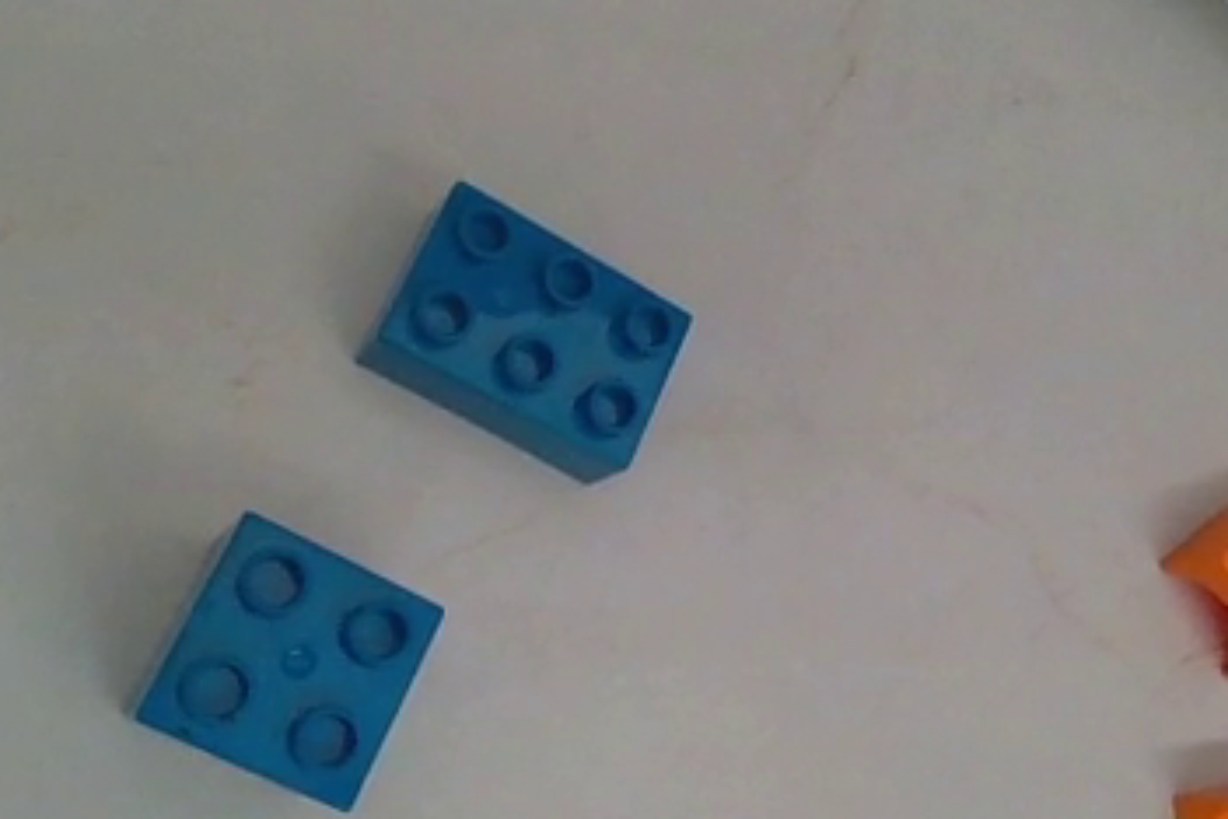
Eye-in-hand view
Q1. Can you estimate how wide the blue cube near (x=288, y=666) actually is in cm? No need to be exact. Number only.
A1. 3

Q2. From the camera, how far is the blue cube near (x=288, y=666) in cm? No need to be exact. Number only.
A2. 19

